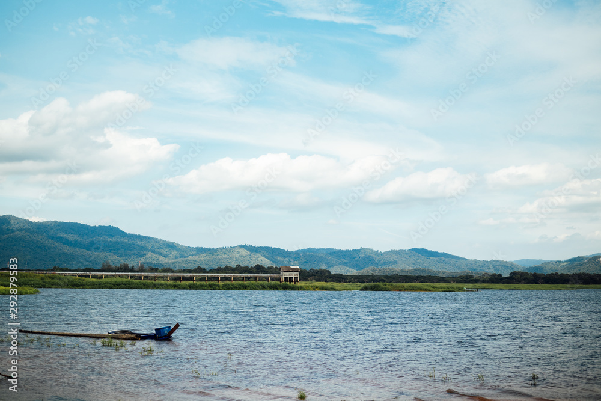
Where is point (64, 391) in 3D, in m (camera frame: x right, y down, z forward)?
(-13.39, 10.79, 25.08)

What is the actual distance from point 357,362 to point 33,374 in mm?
23031

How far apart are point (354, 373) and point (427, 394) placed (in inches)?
255

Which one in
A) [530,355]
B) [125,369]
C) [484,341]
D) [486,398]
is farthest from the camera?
[484,341]

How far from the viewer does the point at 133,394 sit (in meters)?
24.8

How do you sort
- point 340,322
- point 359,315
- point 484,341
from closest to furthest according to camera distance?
point 484,341 → point 340,322 → point 359,315

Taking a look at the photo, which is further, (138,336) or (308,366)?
(138,336)

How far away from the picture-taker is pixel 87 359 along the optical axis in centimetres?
3331

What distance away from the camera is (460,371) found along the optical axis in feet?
107

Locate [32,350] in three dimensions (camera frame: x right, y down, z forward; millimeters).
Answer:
(-22008, 12301, 36406)

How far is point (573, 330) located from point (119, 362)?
174 feet

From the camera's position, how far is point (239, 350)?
39.5 m

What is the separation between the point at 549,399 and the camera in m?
25.0

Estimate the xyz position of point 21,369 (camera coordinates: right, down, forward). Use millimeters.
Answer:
(-18662, 11290, 29609)

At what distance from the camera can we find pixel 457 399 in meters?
25.0

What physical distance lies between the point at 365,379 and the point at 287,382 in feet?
17.8

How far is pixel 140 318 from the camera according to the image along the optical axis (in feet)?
208

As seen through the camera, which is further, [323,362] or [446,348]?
[446,348]

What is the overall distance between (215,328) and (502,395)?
3685cm

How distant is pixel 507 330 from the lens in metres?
56.2

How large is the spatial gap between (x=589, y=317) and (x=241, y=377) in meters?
68.1

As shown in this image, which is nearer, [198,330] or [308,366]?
[308,366]

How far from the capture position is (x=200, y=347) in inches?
1592
